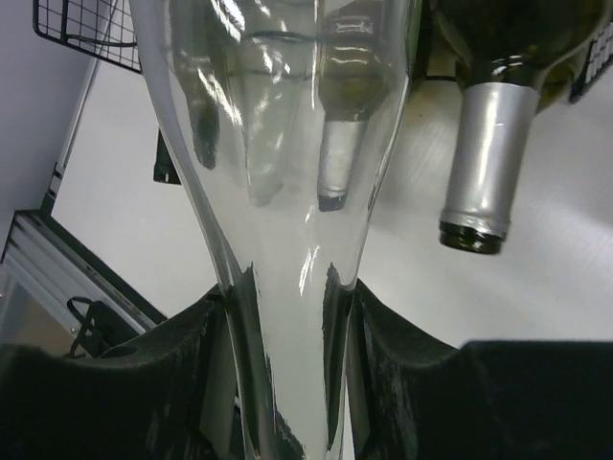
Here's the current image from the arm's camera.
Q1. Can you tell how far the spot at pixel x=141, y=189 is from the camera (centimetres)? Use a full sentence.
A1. The camera is separated from the spot at pixel x=141, y=189 by 44.4 centimetres.

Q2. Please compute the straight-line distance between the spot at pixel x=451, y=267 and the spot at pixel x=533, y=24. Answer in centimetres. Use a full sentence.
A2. The actual distance between the spot at pixel x=451, y=267 and the spot at pixel x=533, y=24 is close to 20.5 centimetres.

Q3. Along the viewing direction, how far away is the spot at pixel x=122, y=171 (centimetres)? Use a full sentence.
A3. The spot at pixel x=122, y=171 has a depth from the camera of 45.4 centimetres.

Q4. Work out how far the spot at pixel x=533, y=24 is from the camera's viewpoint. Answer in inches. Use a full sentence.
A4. From the viewpoint of this photo, the spot at pixel x=533, y=24 is 5.6 inches away.

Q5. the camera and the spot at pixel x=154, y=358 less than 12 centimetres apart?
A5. yep

